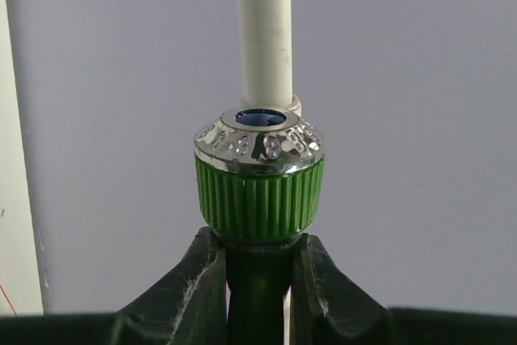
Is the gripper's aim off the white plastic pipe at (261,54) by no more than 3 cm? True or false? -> True
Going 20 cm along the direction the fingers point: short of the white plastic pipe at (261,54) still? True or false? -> False
